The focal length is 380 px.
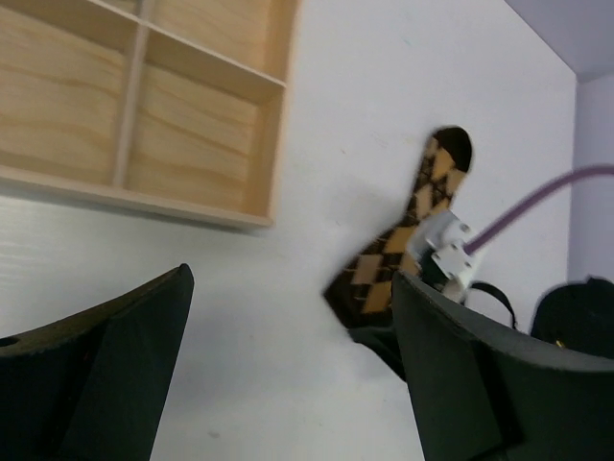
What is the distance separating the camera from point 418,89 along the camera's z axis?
470 millimetres

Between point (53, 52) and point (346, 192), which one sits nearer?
point (53, 52)

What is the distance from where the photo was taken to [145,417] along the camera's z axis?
0.353 feet

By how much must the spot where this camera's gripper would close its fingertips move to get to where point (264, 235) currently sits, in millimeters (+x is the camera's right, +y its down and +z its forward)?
(-31, -15, 192)

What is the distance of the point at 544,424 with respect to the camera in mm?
58

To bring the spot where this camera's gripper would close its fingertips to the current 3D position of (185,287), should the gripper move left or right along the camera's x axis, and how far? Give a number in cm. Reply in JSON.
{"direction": "left", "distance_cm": 4.0}

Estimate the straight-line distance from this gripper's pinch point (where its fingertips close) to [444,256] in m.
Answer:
0.138

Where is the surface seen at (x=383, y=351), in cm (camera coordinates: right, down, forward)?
(7.6, 11.6, 36.6)

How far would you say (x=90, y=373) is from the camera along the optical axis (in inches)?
3.15

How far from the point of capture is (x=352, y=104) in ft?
1.326

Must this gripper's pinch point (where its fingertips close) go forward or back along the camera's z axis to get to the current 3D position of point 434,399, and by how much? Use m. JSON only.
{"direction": "back", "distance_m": 0.049}

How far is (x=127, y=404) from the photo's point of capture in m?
0.097

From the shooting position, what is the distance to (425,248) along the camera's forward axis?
0.254 metres

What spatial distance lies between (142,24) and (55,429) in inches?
9.45

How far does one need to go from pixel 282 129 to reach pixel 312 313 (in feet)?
0.592

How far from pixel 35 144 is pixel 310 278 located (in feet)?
0.801

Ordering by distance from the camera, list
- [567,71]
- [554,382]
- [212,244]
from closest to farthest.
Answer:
1. [554,382]
2. [212,244]
3. [567,71]

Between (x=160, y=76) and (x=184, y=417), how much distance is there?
267mm

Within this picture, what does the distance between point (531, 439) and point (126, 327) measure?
0.091 metres

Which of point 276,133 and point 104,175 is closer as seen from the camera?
point 104,175

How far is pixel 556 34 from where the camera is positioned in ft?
2.178

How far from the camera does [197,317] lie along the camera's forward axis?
0.998ft

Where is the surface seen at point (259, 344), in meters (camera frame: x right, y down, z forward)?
(-0.041, 0.100, 0.338)

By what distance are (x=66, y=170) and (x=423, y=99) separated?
404 mm

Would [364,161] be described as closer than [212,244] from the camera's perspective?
No

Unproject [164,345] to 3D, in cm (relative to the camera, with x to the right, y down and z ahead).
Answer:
(-4.6, 3.6, 12.1)

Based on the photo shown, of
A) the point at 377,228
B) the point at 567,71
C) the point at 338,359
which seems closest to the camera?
the point at 338,359
